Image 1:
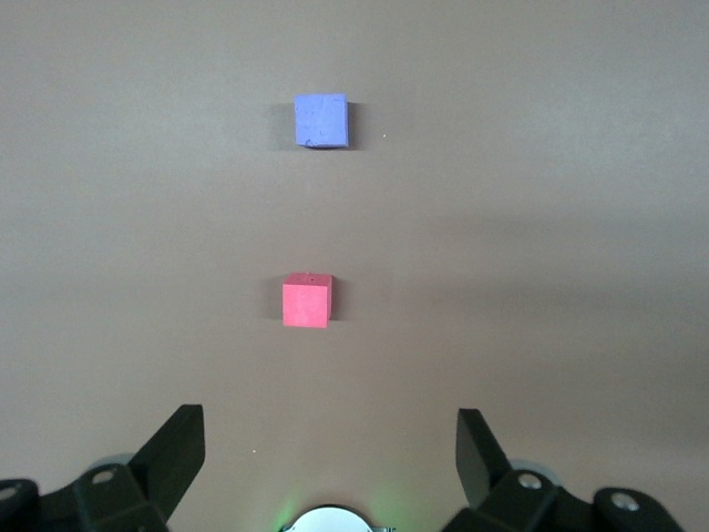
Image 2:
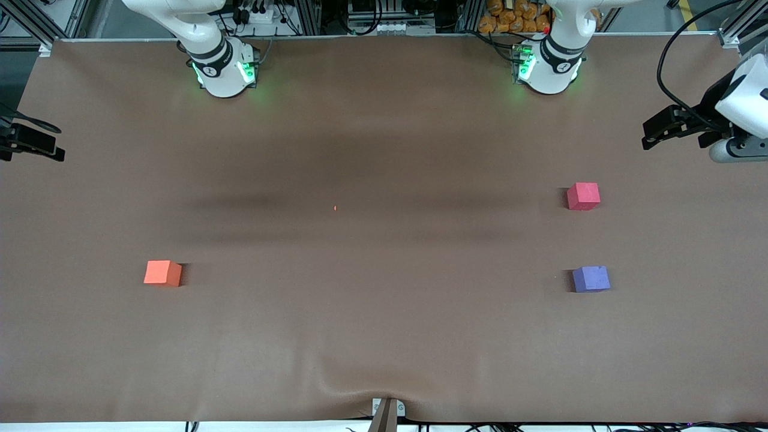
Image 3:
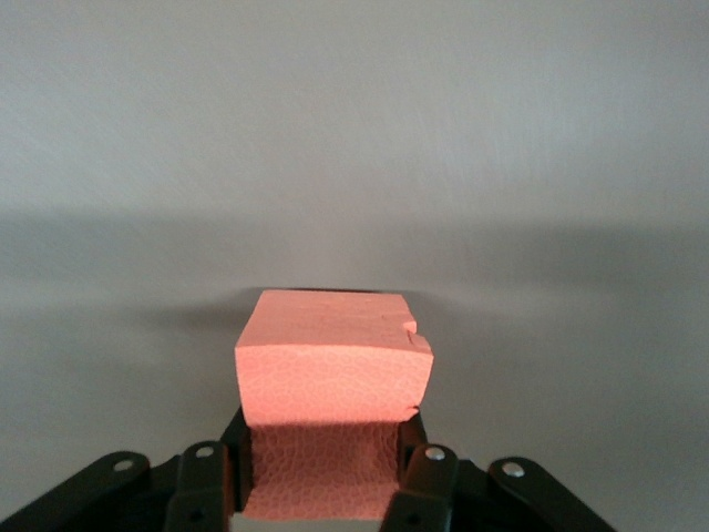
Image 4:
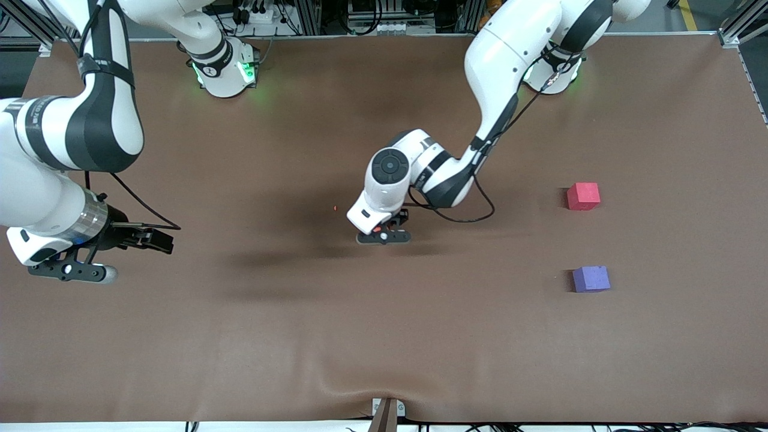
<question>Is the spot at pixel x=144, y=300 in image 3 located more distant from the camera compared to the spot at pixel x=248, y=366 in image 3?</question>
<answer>yes</answer>
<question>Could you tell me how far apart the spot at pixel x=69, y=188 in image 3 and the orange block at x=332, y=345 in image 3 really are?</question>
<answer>~14.4cm</answer>
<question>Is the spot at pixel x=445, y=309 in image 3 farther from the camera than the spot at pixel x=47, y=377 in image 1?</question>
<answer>no</answer>
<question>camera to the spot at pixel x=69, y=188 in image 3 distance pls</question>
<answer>~18.6cm</answer>
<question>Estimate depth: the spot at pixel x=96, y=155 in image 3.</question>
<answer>~18.4cm</answer>
